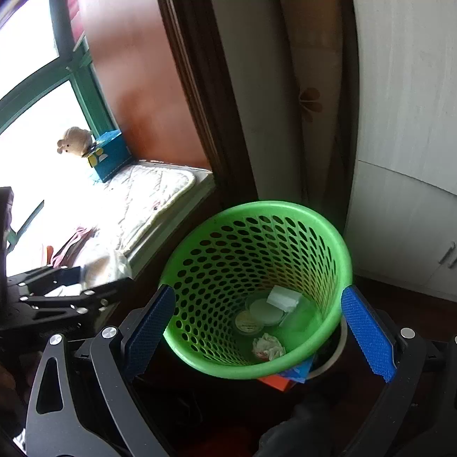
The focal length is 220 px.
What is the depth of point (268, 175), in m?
0.520
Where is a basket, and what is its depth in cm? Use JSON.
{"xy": [257, 207], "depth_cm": 35.8}
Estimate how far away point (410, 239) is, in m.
0.498
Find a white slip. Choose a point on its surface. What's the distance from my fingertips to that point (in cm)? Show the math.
Where the fingertips would meet: pixel (260, 286), depth ≈ 12.9 cm
White slip: pixel (283, 299), depth ≈ 44.0 cm
Ahead = object depth - fingertip depth = 44.0 - 12.9 = 31.1 cm
Right of the fingertips ≈ 5.2 cm
Down from the fingertips ≈ 11.7 cm
Total distance = sqrt(ahead^2 + right^2 + down^2) = sqrt(31.1^2 + 5.2^2 + 11.7^2) = 33.6 cm
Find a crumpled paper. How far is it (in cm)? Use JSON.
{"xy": [269, 346], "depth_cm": 37.1}
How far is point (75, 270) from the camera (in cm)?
16.6
